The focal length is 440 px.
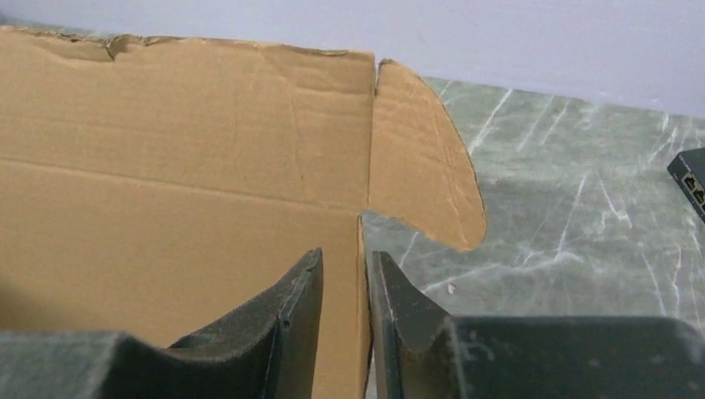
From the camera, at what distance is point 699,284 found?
0.350 metres

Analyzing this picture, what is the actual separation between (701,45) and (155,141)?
0.469 meters

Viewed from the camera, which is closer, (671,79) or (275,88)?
(275,88)

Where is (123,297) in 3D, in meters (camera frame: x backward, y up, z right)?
(-0.240, -0.054, -0.126)

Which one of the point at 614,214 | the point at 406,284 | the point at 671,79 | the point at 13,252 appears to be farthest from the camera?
the point at 671,79

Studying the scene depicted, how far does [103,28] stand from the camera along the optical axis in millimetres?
661

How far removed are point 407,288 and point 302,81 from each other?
8.6cm

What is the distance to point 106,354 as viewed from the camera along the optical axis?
0.033 m

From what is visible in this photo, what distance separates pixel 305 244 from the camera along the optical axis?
19.0 cm

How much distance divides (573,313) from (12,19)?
909 millimetres

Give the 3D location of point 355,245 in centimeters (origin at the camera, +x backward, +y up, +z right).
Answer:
(-18.3, -1.9, 0.1)

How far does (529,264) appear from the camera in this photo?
0.379 meters

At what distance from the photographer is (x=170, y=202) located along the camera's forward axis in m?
0.198

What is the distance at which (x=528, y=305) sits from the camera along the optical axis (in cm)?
36.0

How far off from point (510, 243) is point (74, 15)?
0.694m

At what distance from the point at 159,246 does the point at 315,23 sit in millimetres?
390

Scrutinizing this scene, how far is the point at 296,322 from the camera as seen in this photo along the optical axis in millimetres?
93

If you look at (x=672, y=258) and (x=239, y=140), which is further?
(x=672, y=258)

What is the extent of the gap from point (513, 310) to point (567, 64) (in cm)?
27.0

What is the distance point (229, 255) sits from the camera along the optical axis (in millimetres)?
205

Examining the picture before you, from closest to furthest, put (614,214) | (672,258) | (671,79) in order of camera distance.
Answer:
(672,258)
(614,214)
(671,79)

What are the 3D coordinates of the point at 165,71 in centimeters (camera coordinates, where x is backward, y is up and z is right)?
(-16.8, 4.8, -7.1)

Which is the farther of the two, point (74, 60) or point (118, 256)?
point (118, 256)
